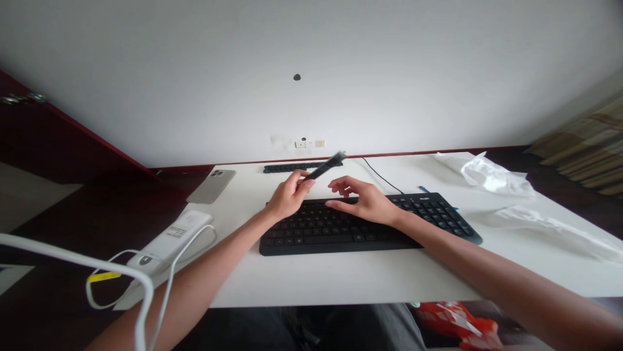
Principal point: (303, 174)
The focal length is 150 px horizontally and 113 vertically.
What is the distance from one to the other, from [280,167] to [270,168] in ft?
0.111

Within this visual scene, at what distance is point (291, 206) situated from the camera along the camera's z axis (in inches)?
11.46

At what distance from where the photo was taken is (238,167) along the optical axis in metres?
0.528

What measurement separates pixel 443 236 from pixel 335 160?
0.236 meters

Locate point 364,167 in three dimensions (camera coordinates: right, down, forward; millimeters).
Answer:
(196, -29, 481)

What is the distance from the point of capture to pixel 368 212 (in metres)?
0.266

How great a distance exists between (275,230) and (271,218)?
0.054 m

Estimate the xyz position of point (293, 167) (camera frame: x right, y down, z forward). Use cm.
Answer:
(-3.4, -3.3, 50.6)

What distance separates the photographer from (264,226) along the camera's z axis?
283 millimetres

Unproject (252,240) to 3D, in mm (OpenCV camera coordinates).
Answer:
(-94, 160, 276)

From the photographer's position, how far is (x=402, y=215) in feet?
0.870

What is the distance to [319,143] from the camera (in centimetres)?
134.7

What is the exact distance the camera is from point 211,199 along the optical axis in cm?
42.1

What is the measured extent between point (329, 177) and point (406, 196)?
20.1 centimetres

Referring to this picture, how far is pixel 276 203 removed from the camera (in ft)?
0.948

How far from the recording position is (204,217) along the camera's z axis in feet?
1.131

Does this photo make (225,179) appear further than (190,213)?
Yes

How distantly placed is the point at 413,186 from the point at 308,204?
11.57 inches

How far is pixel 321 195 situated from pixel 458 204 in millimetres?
321
